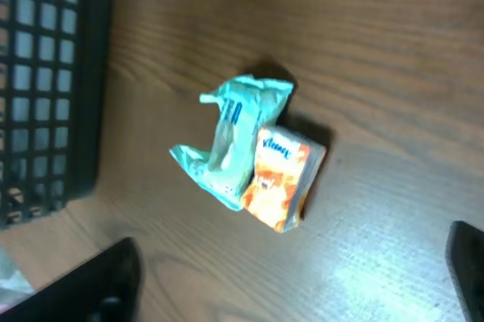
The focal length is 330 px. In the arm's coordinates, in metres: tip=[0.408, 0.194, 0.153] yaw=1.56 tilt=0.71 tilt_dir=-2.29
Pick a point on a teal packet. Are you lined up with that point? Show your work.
Teal packet: at (250, 99)
Spot straight below the gripper: (413, 190)
Error right in the image ~ -0.119 m
Error up in the image ~ 0.069 m
Image right, in the arm's axes = (cos(yaw), sin(yaw)) = (cos(1.56), sin(1.56)) = (0.011, 1.000)
Image up, in the arm's axes = (-sin(yaw), cos(yaw)) = (-1.000, 0.011)
Move = error right * image right + error up * image up = -0.119 * (0.011, 1.000) + 0.069 * (-1.000, 0.011) = (-0.070, -0.118) m
Target = tip + move = (0.408, 0.194) + (-0.070, -0.118) = (0.338, 0.076) m
Length of the move = sqrt((-0.070)**2 + (-0.118)**2) = 0.137 m
Lined up (within 0.02 m)? 0.137 >= 0.02, so no
